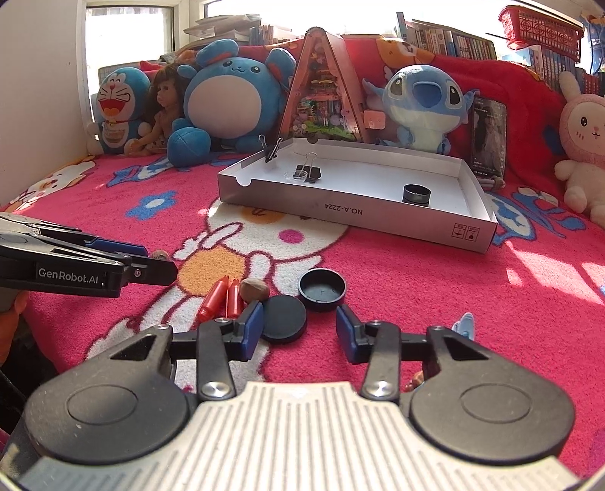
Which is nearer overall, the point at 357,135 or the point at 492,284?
the point at 492,284

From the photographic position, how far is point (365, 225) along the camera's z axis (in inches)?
10.53

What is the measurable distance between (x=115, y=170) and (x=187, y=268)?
422 mm

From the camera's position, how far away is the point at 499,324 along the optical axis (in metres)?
0.159

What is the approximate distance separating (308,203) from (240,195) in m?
0.080

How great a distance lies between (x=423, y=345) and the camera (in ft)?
0.272

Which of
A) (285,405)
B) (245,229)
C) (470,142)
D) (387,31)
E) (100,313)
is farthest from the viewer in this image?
(387,31)

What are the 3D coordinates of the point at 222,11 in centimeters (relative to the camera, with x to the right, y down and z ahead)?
(-27.3, -81.9, 73.0)

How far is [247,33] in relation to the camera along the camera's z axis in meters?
0.530

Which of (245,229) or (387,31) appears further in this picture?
(387,31)

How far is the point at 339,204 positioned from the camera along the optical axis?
0.266 meters

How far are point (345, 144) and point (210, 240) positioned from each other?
11.95 inches

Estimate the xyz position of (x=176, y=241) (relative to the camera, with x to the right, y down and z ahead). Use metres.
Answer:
(-0.119, 0.001, 0.258)

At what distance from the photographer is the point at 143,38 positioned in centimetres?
64.4

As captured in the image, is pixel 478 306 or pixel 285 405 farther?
pixel 478 306

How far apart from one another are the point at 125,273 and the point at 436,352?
0.156m

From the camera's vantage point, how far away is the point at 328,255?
23.7 centimetres

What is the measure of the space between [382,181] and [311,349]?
28.7 centimetres

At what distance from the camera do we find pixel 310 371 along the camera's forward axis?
0.474 feet

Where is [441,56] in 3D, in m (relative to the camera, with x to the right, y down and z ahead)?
(0.291, -0.377, 0.431)

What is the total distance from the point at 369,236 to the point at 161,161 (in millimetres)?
437

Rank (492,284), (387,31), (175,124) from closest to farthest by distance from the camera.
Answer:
1. (492,284)
2. (175,124)
3. (387,31)

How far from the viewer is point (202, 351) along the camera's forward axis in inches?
2.91
